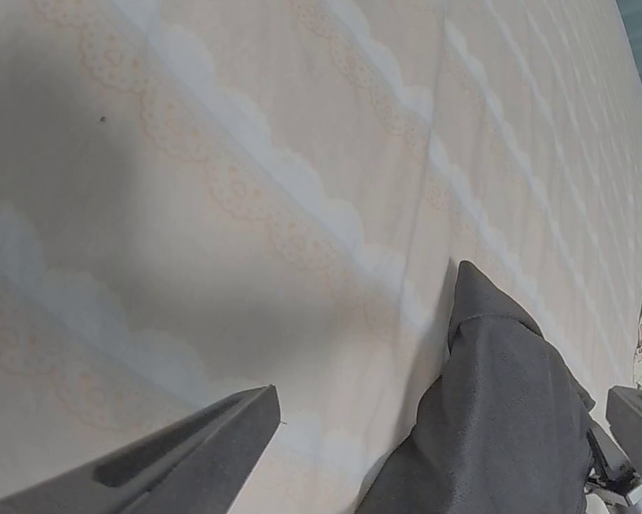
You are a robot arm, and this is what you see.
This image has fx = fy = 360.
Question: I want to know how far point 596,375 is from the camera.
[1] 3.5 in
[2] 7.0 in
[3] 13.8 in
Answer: [3] 13.8 in

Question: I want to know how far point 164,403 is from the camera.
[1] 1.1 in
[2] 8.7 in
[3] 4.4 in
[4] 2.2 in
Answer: [3] 4.4 in

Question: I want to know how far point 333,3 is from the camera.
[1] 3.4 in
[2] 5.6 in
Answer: [2] 5.6 in

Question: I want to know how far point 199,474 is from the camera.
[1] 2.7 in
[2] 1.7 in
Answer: [1] 2.7 in

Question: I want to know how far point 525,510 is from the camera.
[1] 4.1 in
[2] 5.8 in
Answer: [2] 5.8 in

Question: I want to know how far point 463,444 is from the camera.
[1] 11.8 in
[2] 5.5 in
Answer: [2] 5.5 in

